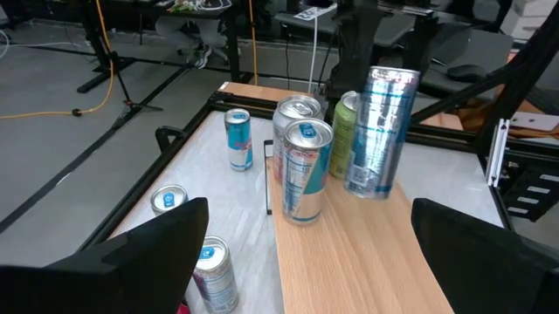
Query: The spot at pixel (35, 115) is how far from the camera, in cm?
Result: About 226.2 cm from the camera.
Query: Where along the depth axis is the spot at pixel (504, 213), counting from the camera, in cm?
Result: 56.8 cm or so.
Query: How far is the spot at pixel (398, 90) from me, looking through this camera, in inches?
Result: The spot at pixel (398, 90) sits about 10.4 in away.
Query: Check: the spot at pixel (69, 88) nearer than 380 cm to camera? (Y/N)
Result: Y
